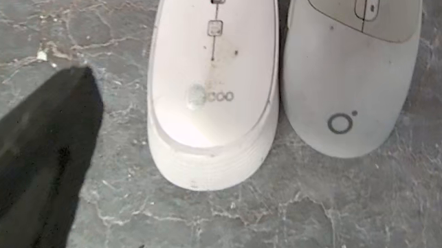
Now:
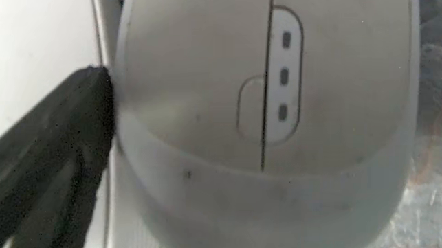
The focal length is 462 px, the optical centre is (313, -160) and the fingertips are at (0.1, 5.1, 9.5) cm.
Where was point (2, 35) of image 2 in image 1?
out of view
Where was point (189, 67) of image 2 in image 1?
out of view
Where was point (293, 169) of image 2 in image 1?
[374, 34]
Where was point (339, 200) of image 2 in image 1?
[390, 58]
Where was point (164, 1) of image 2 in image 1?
out of view
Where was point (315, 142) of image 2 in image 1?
[383, 25]
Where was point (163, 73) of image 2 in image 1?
out of view
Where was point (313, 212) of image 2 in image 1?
[379, 59]
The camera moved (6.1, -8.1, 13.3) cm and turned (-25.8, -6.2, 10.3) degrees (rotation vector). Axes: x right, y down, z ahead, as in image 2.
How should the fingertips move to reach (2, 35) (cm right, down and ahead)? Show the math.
Same point in image 1: out of view, so can't triangulate
Depth ≈ 10.6 cm
Right of the camera ≈ -7.2 cm
Down from the camera ≈ 4.2 cm
From the fingertips = (right, down, depth) - fingertips = (-7.2, 4.2, 10.6) - (0.1, 5.1, 9.5) = (-7.3, -0.9, 1.1) cm
Would the fingertips close on that exact spot? no
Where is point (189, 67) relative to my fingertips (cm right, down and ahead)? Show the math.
Same point in image 1: out of view, so can't triangulate
Depth ≈ 8.9 cm
Right of the camera ≈ -2.4 cm
Down from the camera ≈ 4.1 cm
From the fingertips = (right, down, depth) - fingertips = (-2.4, 4.1, 8.9) - (0.1, 5.1, 9.5) = (-2.5, -1.0, -0.6) cm
Would the fingertips close on that exact spot? maybe
